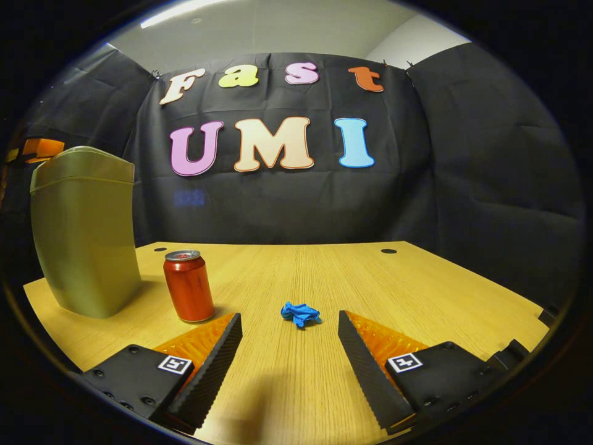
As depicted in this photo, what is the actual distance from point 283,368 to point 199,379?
141mm

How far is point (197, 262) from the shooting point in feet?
0.76

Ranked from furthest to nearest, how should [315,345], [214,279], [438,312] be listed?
[214,279] > [438,312] > [315,345]

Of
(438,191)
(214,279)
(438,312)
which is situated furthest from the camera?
(438,191)

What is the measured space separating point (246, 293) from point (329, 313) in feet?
0.51

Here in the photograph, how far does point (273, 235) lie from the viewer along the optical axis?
0.86 m

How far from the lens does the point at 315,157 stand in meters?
0.84

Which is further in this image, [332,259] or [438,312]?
[332,259]

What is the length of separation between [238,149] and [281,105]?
0.33 meters

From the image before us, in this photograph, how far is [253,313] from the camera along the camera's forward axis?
0.889ft

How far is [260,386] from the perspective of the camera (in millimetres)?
125

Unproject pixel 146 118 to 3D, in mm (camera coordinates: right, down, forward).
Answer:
(-845, -720, 775)

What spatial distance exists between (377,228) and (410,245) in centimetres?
16.9

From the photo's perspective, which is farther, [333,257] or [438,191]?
[438,191]

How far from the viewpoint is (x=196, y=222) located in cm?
86.5

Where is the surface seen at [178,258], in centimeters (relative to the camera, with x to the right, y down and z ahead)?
(-14.8, 4.7, 22.1)

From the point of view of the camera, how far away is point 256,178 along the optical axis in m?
0.85

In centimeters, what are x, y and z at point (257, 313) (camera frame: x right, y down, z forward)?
(-5.7, 15.3, 27.3)

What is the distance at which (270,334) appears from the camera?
0.22 m

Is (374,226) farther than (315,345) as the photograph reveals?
Yes

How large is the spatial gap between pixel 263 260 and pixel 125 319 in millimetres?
404

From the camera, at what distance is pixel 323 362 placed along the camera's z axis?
16.4cm

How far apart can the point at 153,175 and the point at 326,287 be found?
1017mm
